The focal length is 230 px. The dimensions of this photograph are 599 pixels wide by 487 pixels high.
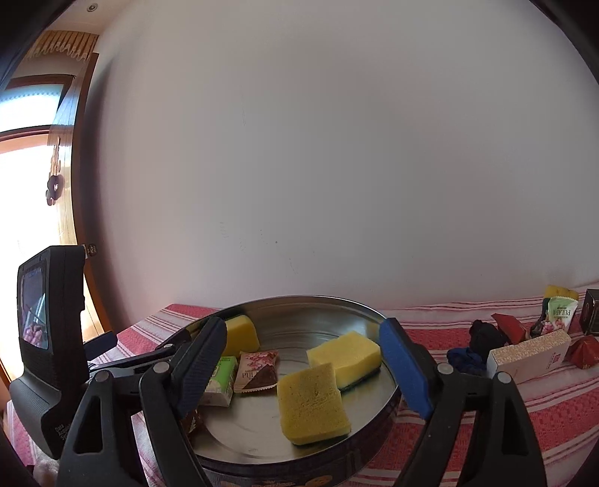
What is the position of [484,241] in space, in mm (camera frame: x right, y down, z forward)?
(298, -27, 289)

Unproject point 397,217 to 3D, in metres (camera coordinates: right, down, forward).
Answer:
(0.149, -0.063, 0.333)

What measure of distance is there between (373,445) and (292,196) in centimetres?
36.0

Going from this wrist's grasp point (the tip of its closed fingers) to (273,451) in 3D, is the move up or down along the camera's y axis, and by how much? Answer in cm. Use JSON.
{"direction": "down", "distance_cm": 13.1}

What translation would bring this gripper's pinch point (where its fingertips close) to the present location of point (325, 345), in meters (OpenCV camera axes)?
(0.025, 0.065, 0.122)

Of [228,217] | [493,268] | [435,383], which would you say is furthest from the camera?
[228,217]

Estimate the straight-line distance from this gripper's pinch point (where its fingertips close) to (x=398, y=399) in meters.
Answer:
0.096

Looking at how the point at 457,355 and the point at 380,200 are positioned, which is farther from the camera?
the point at 380,200

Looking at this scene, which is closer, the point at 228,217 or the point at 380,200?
the point at 380,200

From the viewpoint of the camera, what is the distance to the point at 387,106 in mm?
288

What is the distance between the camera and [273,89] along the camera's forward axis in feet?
1.101

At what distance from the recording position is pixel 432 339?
0.869 ft

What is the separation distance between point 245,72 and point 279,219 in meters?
0.317

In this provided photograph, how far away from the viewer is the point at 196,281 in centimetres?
51.1

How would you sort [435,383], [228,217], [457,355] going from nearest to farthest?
[435,383]
[457,355]
[228,217]

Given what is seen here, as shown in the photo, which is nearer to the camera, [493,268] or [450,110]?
[450,110]

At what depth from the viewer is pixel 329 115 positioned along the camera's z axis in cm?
32.2

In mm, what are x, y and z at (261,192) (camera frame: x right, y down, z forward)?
(-74, -117, 398)

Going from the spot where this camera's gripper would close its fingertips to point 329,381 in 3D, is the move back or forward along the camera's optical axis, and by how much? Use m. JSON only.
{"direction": "forward", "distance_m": 0.047}

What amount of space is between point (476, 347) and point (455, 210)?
0.701 ft

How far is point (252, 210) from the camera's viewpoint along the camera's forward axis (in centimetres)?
41.3

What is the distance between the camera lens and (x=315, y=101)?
0.322 meters

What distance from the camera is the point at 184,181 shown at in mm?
453

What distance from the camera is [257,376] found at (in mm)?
234

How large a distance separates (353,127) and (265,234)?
242 millimetres

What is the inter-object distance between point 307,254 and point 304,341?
0.152 m

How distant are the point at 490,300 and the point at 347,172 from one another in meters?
0.342
